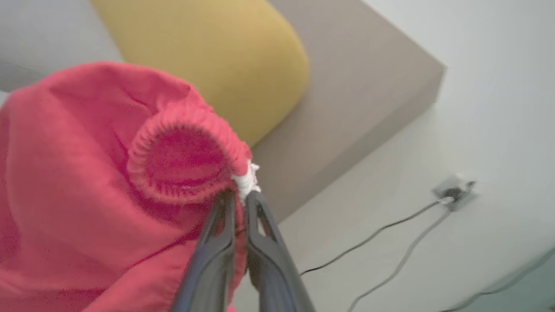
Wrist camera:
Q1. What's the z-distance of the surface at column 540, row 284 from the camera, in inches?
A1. About 25.8 inches

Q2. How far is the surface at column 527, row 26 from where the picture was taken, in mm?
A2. About 804 millimetres

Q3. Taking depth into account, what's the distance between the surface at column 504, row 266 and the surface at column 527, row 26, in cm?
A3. About 61.5 centimetres

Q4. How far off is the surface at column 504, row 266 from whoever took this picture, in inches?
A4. About 30.6 inches

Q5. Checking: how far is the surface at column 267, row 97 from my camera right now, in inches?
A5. About 27.8 inches

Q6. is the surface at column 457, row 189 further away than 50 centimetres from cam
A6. Yep

